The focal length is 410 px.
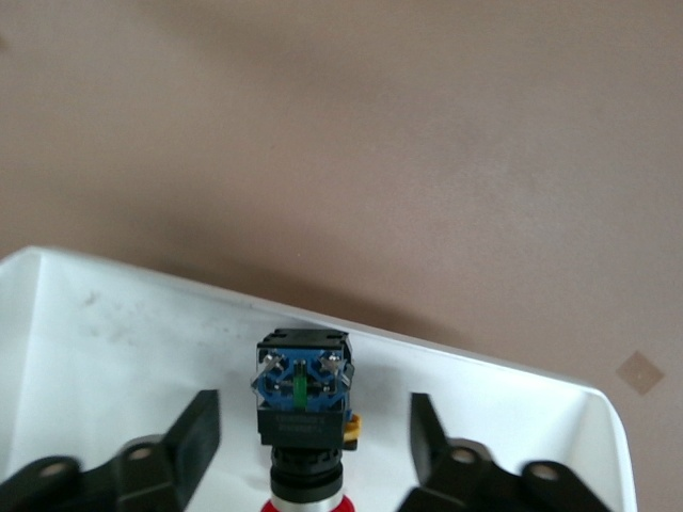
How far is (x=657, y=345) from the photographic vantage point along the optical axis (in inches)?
12.27

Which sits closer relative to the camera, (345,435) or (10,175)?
(345,435)

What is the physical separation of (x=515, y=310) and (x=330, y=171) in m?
0.178

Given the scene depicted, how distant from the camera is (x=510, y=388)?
0.195 meters

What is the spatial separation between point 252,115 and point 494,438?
0.876ft

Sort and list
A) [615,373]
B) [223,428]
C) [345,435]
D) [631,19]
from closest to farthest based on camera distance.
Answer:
[345,435]
[223,428]
[631,19]
[615,373]

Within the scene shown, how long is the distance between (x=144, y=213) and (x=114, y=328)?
14.0 centimetres

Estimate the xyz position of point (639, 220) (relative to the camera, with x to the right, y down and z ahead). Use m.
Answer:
(0.218, -0.028, 0.302)

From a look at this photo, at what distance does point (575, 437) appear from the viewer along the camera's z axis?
0.193 m

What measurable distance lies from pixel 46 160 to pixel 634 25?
450mm

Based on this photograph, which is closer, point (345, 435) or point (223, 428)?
point (345, 435)

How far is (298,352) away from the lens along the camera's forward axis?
0.160m

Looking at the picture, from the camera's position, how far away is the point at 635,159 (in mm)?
297

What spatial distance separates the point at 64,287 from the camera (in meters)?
0.206

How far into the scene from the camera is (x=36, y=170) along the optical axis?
0.327 meters

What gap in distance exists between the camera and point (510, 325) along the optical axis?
0.318m

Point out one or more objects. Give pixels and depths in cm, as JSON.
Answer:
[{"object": "drawer floor", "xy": [108, 321], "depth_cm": 21.0}, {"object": "red button", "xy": [304, 405], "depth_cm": 16.1}]

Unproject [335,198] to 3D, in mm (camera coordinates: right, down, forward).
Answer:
(-7, -45, 315)
